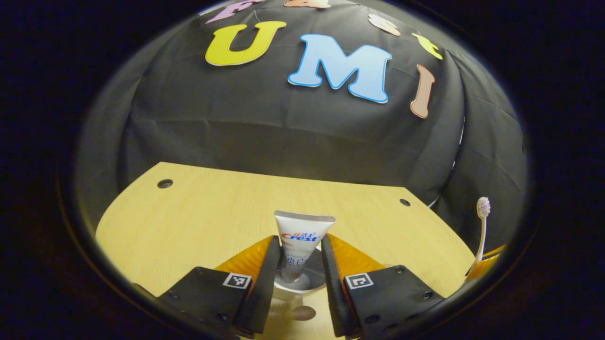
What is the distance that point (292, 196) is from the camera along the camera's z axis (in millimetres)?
456

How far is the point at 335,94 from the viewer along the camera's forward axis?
1.543 ft

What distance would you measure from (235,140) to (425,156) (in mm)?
916

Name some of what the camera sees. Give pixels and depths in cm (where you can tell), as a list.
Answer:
- white toothpaste tube (301, 241): 11.1 cm
- white round cup (303, 284)

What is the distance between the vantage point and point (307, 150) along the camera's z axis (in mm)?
565

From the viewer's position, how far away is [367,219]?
1.322 feet

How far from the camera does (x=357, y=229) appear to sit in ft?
1.17

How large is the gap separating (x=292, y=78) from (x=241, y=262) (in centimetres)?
56.4

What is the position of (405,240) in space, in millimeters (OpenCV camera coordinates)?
(297, 212, 323)

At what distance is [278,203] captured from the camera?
15.94 inches

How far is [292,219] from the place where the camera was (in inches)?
4.20

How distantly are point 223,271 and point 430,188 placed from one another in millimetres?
1061

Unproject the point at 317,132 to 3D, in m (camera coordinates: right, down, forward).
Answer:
(0.056, -0.180, 0.535)

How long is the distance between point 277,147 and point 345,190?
1.041 feet

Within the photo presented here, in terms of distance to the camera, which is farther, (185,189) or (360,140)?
(360,140)

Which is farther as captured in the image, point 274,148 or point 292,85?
point 274,148

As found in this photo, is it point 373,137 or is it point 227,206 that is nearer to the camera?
point 227,206

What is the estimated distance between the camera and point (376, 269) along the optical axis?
75 mm
